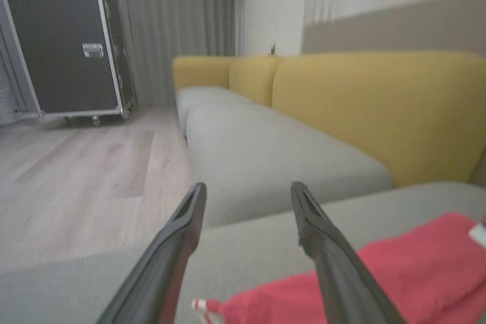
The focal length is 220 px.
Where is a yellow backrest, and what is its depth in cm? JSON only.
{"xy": [410, 105], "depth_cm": 65.6}
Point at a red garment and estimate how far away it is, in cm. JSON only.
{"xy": [439, 276], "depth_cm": 24.4}
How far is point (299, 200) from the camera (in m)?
0.093
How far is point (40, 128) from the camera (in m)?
2.092
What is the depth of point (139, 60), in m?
2.960
